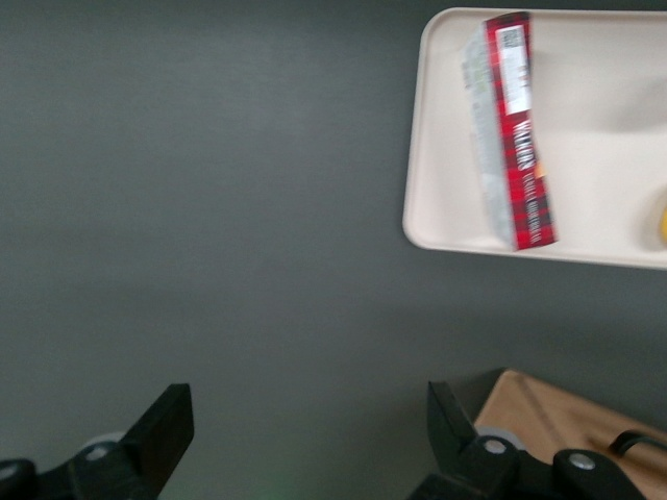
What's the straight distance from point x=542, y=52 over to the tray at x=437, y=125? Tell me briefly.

The actual distance between point x=542, y=52 and the tray at x=437, y=125 is close to 13.0 cm.

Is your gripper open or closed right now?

My gripper is open, with a wide gap between its two black fingers.

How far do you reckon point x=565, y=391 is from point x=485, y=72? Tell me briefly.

A straight line from point x=565, y=391 to point x=485, y=72 would be 40.7 cm long.

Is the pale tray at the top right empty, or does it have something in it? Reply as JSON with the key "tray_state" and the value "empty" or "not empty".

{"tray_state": "not empty"}

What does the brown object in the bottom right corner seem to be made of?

Wood, by the look of it

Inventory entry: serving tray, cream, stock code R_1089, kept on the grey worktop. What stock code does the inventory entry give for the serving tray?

The stock code given for the serving tray is R_1089.

